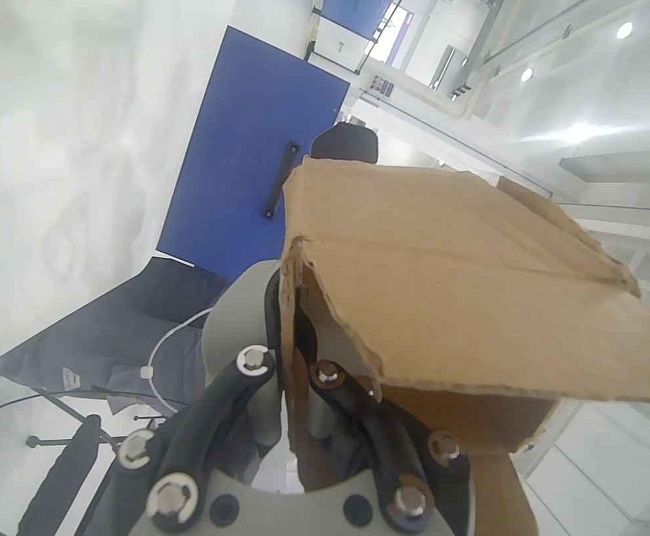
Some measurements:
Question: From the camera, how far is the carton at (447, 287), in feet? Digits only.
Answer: 0.3

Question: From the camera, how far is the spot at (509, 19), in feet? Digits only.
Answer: 17.9

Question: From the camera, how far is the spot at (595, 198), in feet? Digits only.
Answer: 17.9

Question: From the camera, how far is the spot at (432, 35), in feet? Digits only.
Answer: 19.3

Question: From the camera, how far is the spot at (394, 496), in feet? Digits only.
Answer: 0.2

